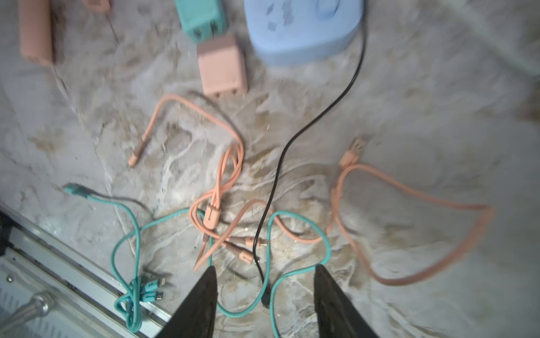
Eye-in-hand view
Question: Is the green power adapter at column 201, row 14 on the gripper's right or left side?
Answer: left

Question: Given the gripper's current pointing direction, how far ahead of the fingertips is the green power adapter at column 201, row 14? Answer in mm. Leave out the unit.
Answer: 152

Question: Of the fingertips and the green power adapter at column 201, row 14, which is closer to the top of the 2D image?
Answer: the green power adapter at column 201, row 14

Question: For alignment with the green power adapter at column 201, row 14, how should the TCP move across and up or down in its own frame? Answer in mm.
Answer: left by 61 and up by 128

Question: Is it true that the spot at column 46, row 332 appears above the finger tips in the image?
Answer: no

